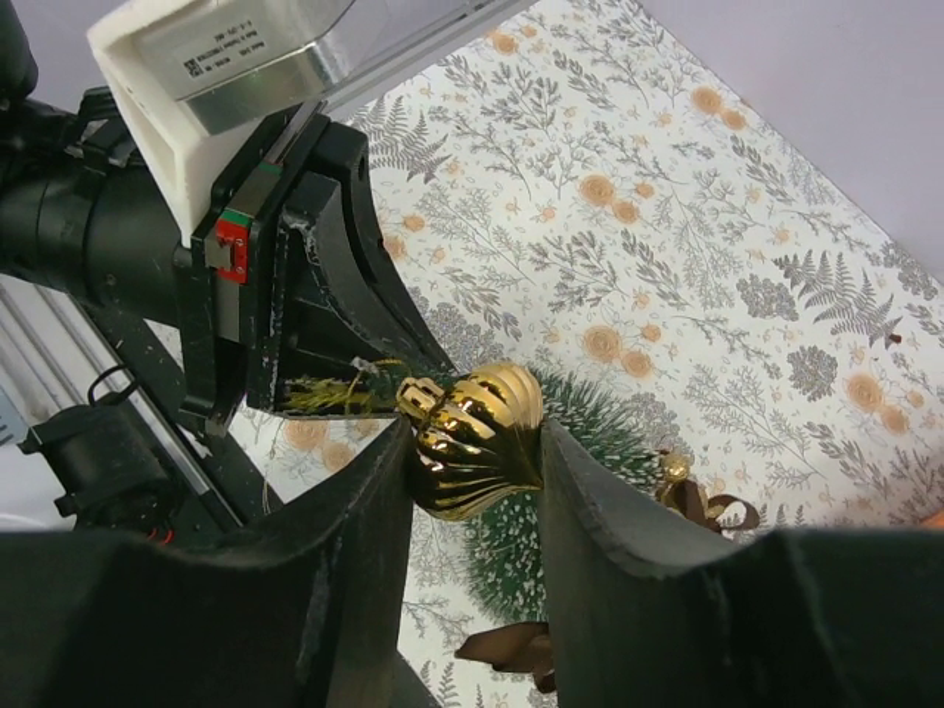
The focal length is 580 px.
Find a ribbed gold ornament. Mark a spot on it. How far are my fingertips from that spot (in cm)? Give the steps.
Where the fingertips would meet: at (470, 435), depth: about 14.9 cm
Ribbed gold ornament: at (477, 427), depth: about 13.6 cm
Forward = object depth - fingertip depth = 13.6 - 14.9 = -1.3 cm
Right of the fingertips: about 0.2 cm
Down from the fingertips: about -0.4 cm
Distance = sqrt(forward^2 + right^2 + down^2) = sqrt((-1.3)^2 + 0.2^2 + (-0.4)^2) = 1.4 cm
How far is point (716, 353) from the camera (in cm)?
60.5
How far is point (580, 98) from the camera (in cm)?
68.5
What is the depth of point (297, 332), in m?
0.193
